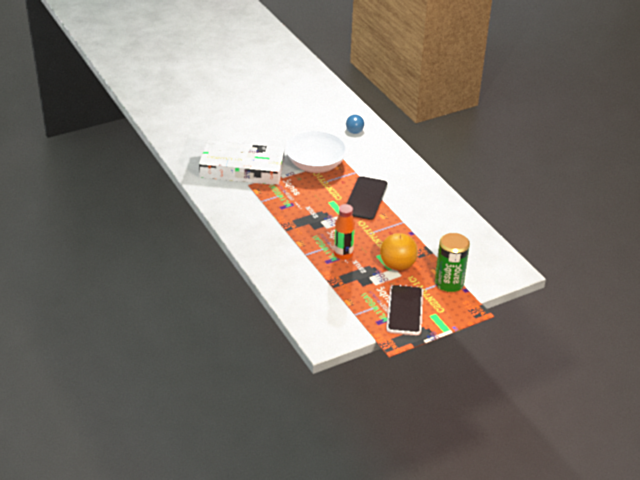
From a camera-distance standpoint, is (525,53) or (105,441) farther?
(525,53)

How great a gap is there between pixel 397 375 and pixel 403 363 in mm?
51

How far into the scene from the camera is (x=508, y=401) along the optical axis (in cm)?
307.2

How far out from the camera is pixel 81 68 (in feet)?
12.751

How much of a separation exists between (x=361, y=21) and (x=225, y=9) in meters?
0.941

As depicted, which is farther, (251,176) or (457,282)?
(251,176)

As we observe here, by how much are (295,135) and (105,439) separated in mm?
928

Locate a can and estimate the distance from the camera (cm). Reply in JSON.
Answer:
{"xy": [452, 262], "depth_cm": 240.2}

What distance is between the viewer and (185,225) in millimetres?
3624

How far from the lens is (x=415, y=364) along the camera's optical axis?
317.1cm

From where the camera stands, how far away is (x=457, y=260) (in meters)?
2.399

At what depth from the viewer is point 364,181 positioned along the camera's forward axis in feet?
9.037

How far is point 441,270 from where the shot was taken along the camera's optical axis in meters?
2.430

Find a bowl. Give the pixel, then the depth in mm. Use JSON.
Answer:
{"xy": [316, 150], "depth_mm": 2848}

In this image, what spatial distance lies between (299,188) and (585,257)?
1213 millimetres

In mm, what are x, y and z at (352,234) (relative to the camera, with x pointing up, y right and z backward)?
(12, 72, -2501)

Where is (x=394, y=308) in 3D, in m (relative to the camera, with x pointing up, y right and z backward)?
(-0.146, 0.158, -2.406)

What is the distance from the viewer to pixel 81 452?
2.899 meters

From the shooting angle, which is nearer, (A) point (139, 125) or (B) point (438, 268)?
(B) point (438, 268)
